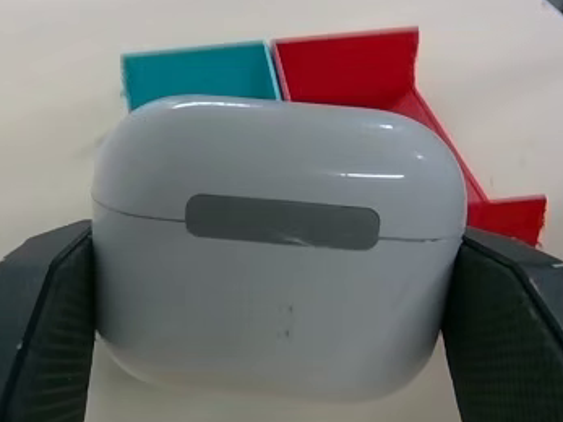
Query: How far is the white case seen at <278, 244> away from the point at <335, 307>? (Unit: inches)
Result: 0.5 in
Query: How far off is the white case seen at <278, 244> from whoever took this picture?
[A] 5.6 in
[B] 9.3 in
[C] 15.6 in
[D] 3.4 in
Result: [D]
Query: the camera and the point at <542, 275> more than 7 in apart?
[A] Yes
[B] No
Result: [B]
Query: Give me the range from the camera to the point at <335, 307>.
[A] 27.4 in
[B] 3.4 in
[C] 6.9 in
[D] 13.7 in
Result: [B]
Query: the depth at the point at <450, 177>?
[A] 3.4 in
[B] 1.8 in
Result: [A]
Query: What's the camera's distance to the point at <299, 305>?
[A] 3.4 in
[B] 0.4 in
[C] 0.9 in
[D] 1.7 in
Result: [A]
